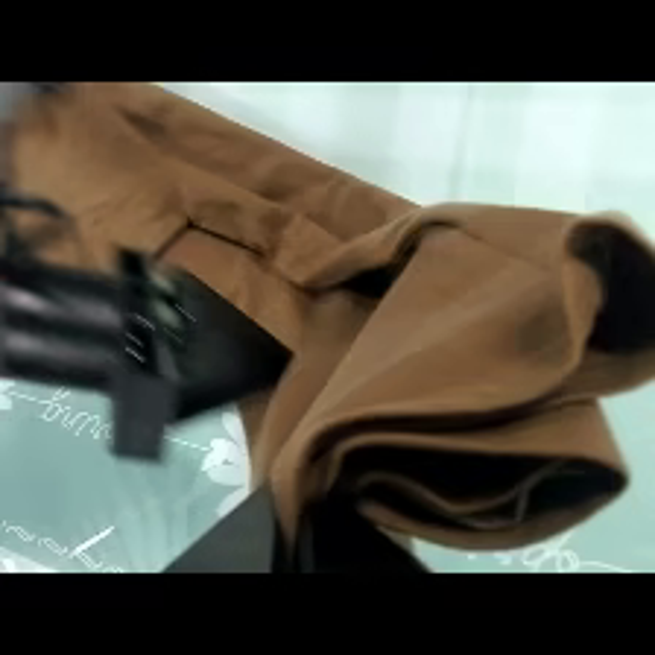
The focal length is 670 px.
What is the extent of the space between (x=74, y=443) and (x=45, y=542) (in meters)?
0.091

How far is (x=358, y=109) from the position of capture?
0.431m

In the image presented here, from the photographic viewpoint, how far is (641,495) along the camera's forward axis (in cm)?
37.3

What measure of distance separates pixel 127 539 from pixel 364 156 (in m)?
0.336

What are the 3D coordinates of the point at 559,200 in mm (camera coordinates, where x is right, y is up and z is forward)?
(158, 94, 384)

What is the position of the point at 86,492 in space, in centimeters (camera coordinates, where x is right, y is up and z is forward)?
(-16.0, -10.4, 54.0)

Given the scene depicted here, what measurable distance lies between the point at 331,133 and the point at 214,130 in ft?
0.264

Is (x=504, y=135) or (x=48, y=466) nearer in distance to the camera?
(x=504, y=135)

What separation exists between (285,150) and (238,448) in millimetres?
207

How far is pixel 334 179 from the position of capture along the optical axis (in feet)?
1.406

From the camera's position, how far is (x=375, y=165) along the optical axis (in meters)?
0.428

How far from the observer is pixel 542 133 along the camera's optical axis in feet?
1.264

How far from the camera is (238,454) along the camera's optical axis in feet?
1.564

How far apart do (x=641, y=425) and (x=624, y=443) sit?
1.3 centimetres

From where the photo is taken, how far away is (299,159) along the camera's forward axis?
437 mm

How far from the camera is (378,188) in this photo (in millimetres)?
422

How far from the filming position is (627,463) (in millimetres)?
374

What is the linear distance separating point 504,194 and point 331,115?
12.5cm

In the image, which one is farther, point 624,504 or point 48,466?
point 48,466

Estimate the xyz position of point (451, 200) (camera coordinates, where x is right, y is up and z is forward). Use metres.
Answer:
(0.102, 0.100, 0.409)
